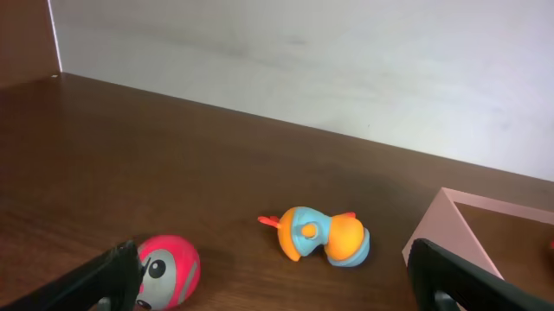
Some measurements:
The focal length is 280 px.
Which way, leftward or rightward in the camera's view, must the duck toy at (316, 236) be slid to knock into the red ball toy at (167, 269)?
leftward

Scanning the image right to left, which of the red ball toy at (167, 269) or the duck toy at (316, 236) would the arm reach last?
the red ball toy

